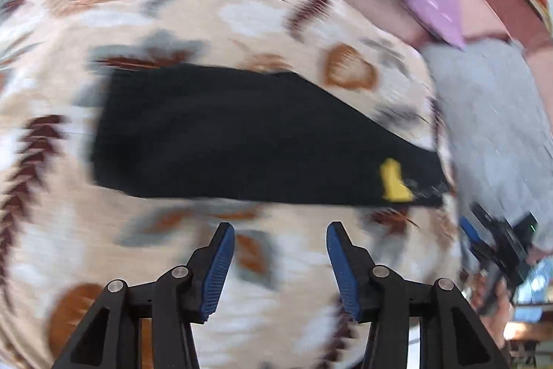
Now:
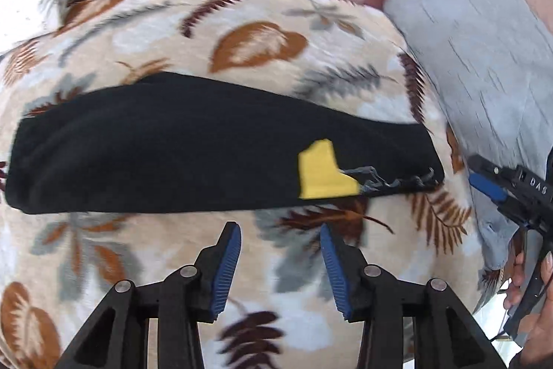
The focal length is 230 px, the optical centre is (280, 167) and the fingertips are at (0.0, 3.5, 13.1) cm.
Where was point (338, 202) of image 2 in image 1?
[396, 206]
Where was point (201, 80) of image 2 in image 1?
[323, 91]
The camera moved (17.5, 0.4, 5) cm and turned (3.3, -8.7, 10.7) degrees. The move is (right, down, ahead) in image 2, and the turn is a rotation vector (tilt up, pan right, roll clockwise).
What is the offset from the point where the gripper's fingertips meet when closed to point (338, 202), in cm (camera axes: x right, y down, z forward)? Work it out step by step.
Same point in image 1: (396, 206)
Lens distortion: too large to triangulate
Estimated depth ≈ 23.6 cm
Right of the camera ≈ 6.2 cm
Down from the camera ≈ 3.7 cm
Offset = (right, down, depth) − fingertips = (6.2, 3.7, 23.6) − (0.0, 3.5, 13.1) = (6.2, 0.2, 10.5) cm
Between the fingers? no
